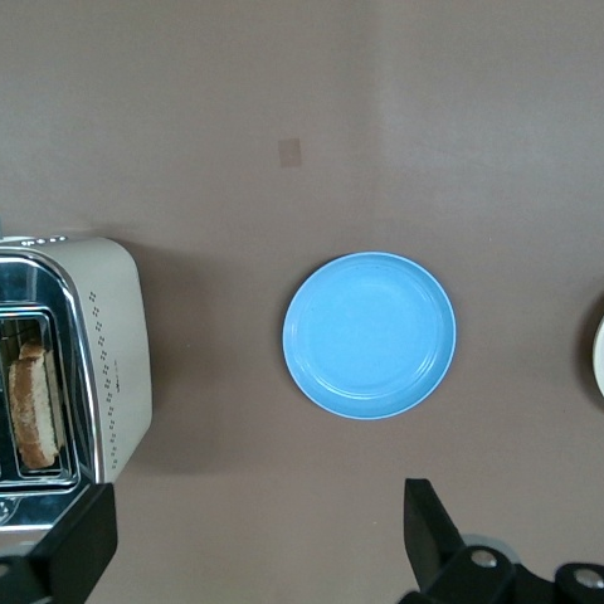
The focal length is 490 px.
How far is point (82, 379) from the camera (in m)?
0.40
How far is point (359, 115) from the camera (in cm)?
53.0
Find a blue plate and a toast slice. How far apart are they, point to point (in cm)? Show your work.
Blue plate: at (370, 321), depth: about 56.9 cm
Toast slice: at (32, 376), depth: about 36.8 cm
Offset across the image: about 29.0 cm
Depth offset = 56.9 - 36.8 = 20.1 cm
Straight-line distance = sqrt(offset across the image^2 + depth offset^2) = sqrt(29.0^2 + 20.1^2) = 35.3 cm
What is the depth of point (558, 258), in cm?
56.7
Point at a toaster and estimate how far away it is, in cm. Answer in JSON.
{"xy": [62, 292], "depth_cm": 38.2}
